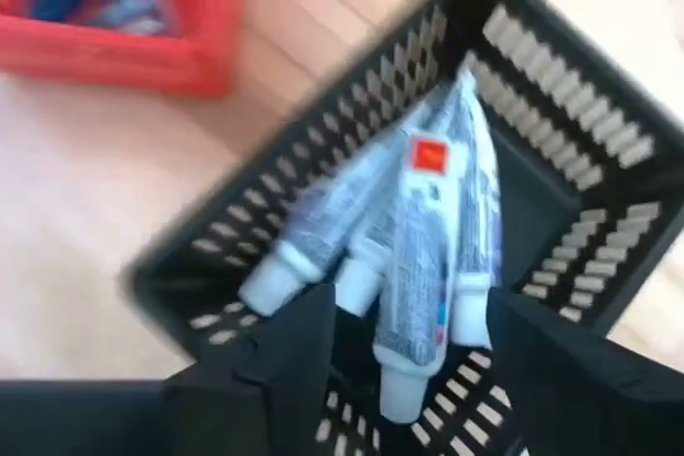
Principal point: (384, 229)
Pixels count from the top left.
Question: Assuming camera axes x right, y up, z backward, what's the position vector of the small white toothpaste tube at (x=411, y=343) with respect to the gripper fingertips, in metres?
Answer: [0.000, -0.020, -0.030]

